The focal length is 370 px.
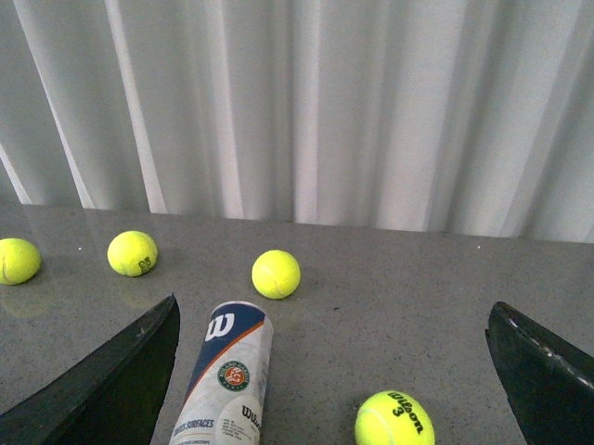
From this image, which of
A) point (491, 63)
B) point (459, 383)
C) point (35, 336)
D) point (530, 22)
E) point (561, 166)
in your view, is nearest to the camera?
point (459, 383)

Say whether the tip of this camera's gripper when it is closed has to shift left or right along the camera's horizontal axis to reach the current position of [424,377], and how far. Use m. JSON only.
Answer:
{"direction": "right", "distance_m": 0.137}

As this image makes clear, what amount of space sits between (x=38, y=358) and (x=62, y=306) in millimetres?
95

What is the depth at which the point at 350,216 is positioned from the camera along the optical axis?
0.735 meters

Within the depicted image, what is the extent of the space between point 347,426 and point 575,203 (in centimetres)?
57.8

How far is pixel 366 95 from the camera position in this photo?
60.9cm

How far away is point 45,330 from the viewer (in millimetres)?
478

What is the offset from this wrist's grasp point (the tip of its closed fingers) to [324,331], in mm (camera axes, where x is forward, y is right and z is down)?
(382, 27, 114)

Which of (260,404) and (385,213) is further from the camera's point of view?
(385,213)

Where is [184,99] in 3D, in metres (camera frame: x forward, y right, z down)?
(0.647, -0.199, -0.224)

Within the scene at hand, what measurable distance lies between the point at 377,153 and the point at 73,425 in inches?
25.65

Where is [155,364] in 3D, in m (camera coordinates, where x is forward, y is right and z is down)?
(0.085, -0.033, 0.032)

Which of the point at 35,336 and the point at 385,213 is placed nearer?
the point at 35,336

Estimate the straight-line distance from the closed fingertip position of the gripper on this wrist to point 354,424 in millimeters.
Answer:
329

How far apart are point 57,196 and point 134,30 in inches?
16.56

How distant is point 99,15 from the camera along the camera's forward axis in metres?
0.569

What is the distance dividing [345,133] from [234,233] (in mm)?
273

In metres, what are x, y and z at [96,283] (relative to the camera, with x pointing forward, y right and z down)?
(0.564, -0.308, 0.087)

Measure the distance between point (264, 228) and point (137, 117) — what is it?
0.298 meters

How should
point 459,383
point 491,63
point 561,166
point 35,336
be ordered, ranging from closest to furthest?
1. point 459,383
2. point 35,336
3. point 491,63
4. point 561,166

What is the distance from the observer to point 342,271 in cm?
59.7

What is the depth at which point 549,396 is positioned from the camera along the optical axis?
0.255ft

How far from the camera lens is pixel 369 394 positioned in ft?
1.316

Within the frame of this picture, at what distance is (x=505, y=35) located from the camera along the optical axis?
54.6cm

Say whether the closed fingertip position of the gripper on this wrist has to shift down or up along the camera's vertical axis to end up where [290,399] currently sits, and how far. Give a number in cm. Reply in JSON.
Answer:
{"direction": "down", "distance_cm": 16.3}

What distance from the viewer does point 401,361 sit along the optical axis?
0.440 m

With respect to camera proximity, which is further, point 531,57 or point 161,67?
point 161,67
